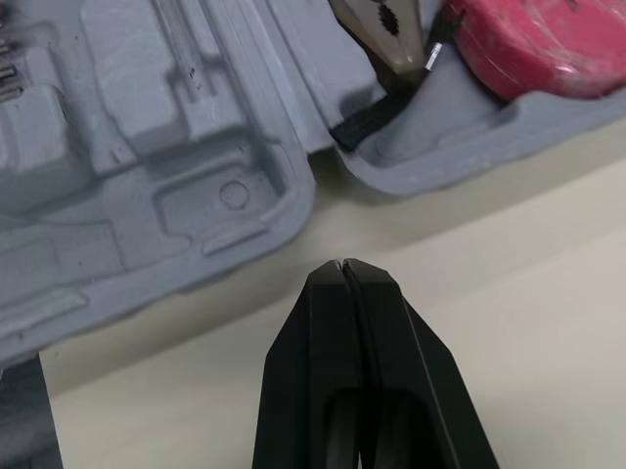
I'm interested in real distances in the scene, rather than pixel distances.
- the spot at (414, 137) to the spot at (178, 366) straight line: 9 cm.
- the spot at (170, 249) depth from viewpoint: 10 cm.
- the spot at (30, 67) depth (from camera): 11 cm.
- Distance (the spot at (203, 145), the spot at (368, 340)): 7 cm.
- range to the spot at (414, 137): 11 cm.
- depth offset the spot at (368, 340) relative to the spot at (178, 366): -4 cm.
